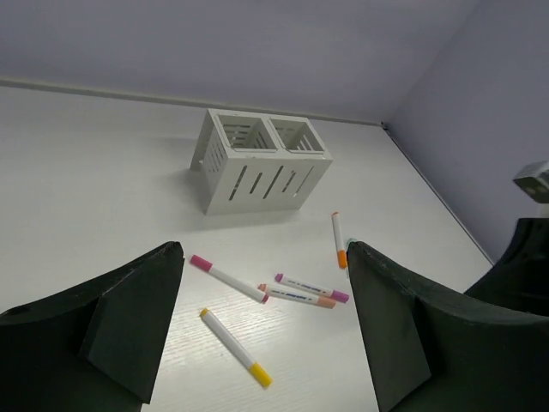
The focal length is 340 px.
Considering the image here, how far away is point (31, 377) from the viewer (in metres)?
0.061

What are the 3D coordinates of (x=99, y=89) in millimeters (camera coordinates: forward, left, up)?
(662, 354, 241)

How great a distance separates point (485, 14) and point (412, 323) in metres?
1.003

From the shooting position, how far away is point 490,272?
350mm

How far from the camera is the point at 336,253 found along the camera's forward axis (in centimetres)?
59.4

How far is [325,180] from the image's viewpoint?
72.5 cm

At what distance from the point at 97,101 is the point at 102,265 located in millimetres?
349

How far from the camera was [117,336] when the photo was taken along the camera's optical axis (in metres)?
0.090

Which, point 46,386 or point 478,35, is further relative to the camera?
point 478,35

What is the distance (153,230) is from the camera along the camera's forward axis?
48.1cm

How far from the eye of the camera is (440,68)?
2.998 ft

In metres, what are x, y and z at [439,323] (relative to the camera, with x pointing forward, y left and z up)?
(0.067, -0.033, -0.023)

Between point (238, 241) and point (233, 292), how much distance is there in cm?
8.9

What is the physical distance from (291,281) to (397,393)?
423 mm

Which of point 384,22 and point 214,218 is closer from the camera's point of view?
point 214,218

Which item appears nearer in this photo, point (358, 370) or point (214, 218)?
point (358, 370)

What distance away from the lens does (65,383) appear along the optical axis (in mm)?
69
